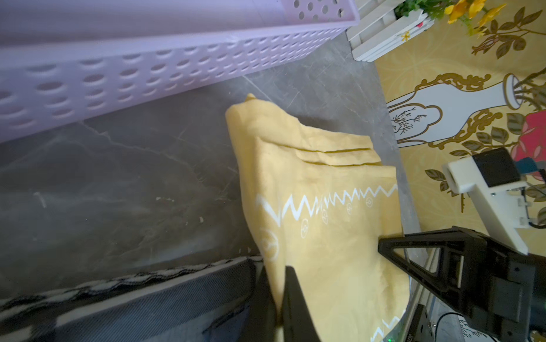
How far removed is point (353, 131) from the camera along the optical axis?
0.348 metres

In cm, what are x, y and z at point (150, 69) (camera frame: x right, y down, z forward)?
(-6.6, -5.2, 10.6)

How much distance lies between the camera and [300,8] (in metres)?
0.257

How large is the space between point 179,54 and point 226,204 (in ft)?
0.372

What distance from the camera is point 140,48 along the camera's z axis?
0.082 m

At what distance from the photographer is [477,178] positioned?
0.623 ft

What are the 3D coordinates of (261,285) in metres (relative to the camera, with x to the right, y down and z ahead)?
(-0.005, 0.043, 0.080)

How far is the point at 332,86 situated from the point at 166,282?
12.88 inches

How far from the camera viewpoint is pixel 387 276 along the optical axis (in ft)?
0.786

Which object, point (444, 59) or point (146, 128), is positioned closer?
point (146, 128)

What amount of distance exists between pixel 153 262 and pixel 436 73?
629mm

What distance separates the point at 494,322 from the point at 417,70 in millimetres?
502

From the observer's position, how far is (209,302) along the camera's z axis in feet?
0.468

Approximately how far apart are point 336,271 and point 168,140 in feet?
0.593

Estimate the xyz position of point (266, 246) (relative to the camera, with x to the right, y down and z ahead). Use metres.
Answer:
(-0.003, 0.029, 0.083)

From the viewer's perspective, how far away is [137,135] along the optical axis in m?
0.144

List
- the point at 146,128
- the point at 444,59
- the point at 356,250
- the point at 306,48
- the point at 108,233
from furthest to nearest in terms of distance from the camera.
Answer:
1. the point at 444,59
2. the point at 306,48
3. the point at 356,250
4. the point at 146,128
5. the point at 108,233

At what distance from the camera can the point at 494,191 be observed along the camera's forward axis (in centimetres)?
18.2

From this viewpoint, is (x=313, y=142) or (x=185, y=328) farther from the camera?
(x=313, y=142)

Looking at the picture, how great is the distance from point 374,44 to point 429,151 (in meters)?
0.307

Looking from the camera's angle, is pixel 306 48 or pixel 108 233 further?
pixel 306 48

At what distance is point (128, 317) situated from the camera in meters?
0.115

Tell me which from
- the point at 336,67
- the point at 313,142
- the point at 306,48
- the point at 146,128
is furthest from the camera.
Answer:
the point at 336,67
